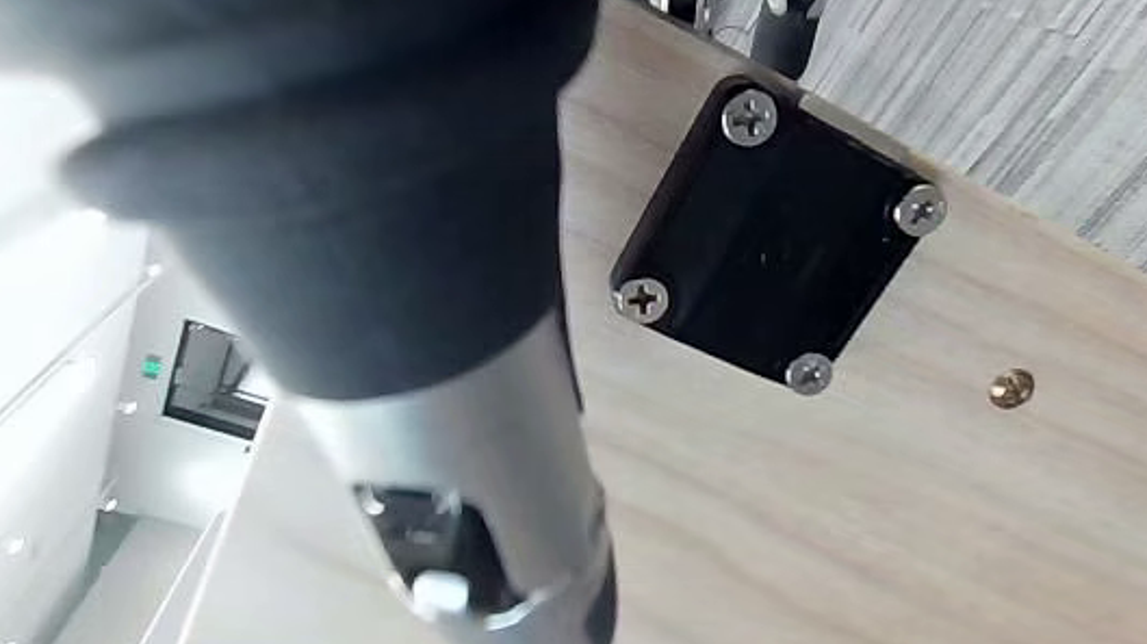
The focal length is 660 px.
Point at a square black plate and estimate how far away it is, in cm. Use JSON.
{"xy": [779, 235], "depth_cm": 11.0}
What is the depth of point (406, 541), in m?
0.06
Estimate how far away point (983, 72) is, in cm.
120.5
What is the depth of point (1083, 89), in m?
0.98
